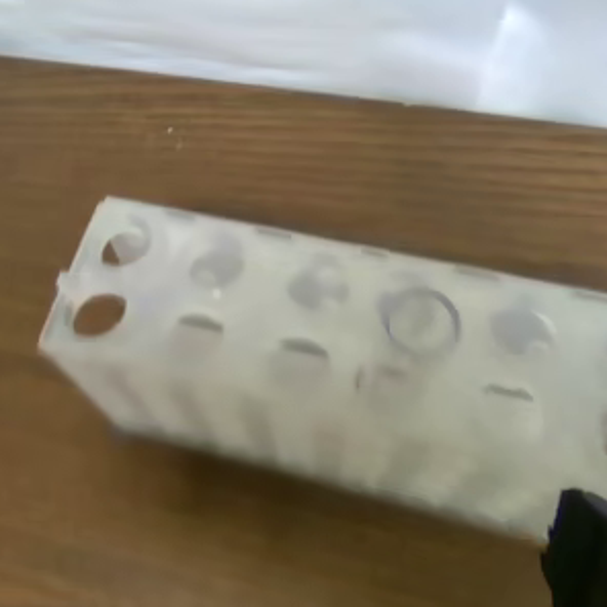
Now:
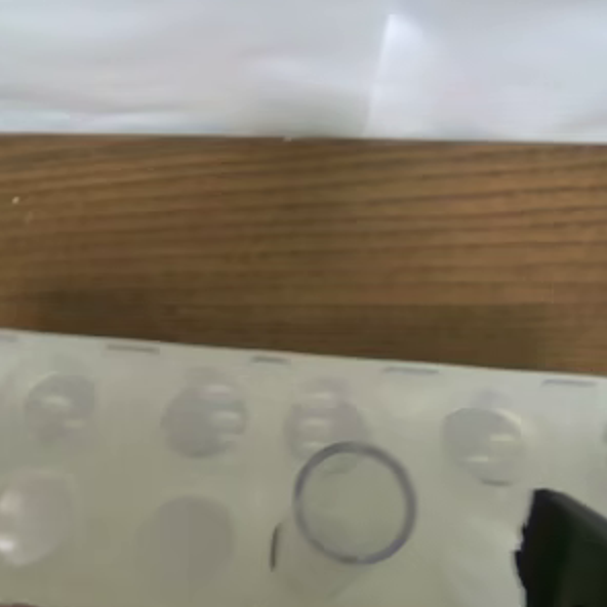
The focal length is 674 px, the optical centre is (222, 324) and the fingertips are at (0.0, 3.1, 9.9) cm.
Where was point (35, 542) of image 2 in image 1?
[194, 357]
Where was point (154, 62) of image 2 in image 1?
[302, 28]
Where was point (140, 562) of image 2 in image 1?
[263, 378]
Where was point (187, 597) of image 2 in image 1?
[293, 402]
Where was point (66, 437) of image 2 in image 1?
[218, 293]
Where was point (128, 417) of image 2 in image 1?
[264, 281]
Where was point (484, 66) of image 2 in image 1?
[586, 58]
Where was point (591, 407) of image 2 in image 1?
[605, 316]
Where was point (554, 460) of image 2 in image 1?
[571, 353]
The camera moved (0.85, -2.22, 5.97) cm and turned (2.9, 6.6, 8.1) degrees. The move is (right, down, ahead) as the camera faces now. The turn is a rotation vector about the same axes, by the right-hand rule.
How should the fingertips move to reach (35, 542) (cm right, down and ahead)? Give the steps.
Same point in image 1: (194, 357)
Lens distortion: small
Corrected for the turn = (194, 357) rotated by (-2.9, -6.6, -8.1) degrees = (123, 401)
Parallax in y = 401 - 542 = -141 px
Pixels from centre = 401 - 324 = 77 px
Depth = (focal length × move down - pixels from centre × move ahead) / parallax = (674 × (-2.22) - 77 × 5.97) / (-141) = (-1496.28 - 459.69) / (-141) = -1955.97 / (-141) = 13.9 cm
Right of the camera = (x - centre x) × depth / focal length = (35 - 222) × 13.9 / 674 = -3.9 cm
Down from the camera = (y - centre y) × depth / focal length = (542 - 324) × 13.9 / 674 = 4.5 cm
From the fingertips = (right, down, depth) - fingertips = (-3.9, 4.5, 13.9) - (0.0, 3.1, 9.9) = (-3.9, 1.4, 4.0) cm
Is that point where the fingertips would close? no
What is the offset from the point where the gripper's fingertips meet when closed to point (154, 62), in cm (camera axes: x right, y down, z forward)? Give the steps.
Same point in image 1: (302, 28)
Lens distortion: small
Corrected for the turn = (302, 28) rotated by (-2.9, -6.6, -8.1) degrees = (184, 66)
Parallax in x = 184 - 154 = 30 px
Pixels from centre = 184 - 222 = -38 px
Depth = (focal length × move right - pixels from centre × move ahead) / parallax = (674 × 0.85 - (-38) × 5.97) / 30 = (572.9 - (-226.86)) / 30 = 799.76 / 30 = 26.7 cm
Right of the camera = (x - centre x) × depth / focal length = (154 - 222) × 26.7 / 674 = -2.7 cm
Down from the camera = (y - centre y) × depth / focal length = (62 - 324) × 26.7 / 674 = -10.4 cm
From the fingertips = (right, down, depth) - fingertips = (-2.7, -10.4, 26.7) - (0.0, 3.1, 9.9) = (-2.7, -13.5, 16.8) cm
Is that point where the fingertips would close? no
